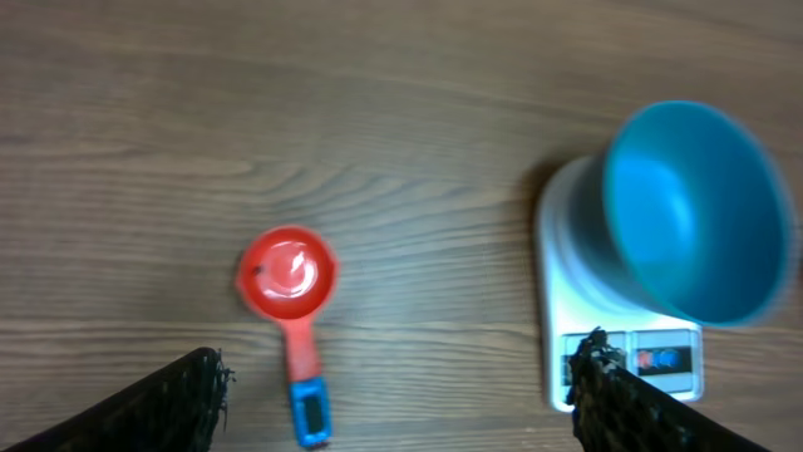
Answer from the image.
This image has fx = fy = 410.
The approach depth from the fingertips to the scoop at (289, 264) is about 17.0 centimetres.
The forward distance from the fingertips along the approach axis to the blue bowl at (695, 200) is 26.3 centimetres.
The TCP must translate sideways to align with the white scale at (659, 339), by 22.6 centimetres right.
In the pointing direction, the distance still to close between the jaws and the white scale at (659, 339) is 20.7 centimetres.
To bring the tool in line with the blue bowl at (695, 200), nudge it right.
With respect to the gripper tips, the lateral displacement of the scoop at (289, 264) is 7.8 centimetres left.
